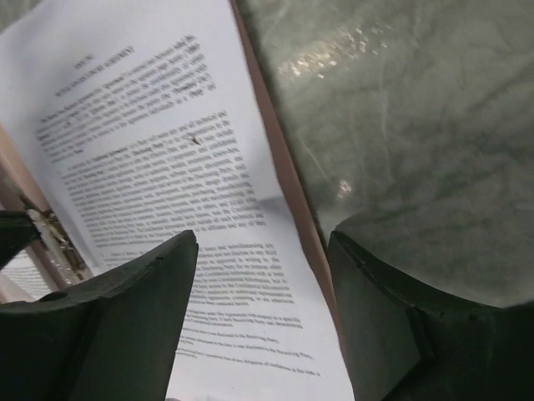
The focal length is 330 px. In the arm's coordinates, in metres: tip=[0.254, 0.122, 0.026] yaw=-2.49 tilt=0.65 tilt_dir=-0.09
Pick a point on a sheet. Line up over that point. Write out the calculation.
Sheet: pixel (130, 116)
Where the gripper would land: (278, 223)
Error right in the image ≈ -0.092 m
Error up in the image ≈ 0.044 m
Image right, in the arm's axes = (cos(yaw), sin(yaw)) = (cos(-2.49), sin(-2.49)) = (-0.795, -0.606)
Image up, in the arm's axes = (-sin(yaw), cos(yaw)) = (0.606, -0.795)
Move = error right × image right + error up × image up = -0.092 × (-0.795, -0.606) + 0.044 × (0.606, -0.795) = (0.100, 0.021) m
Target = tip + move = (0.254, 0.122) + (0.100, 0.021) = (0.354, 0.143) m
Distance to move = √(0.100² + 0.021²) = 0.102 m
Lined up already (within 0.02 m)? 0.102 ≥ 0.02, so no
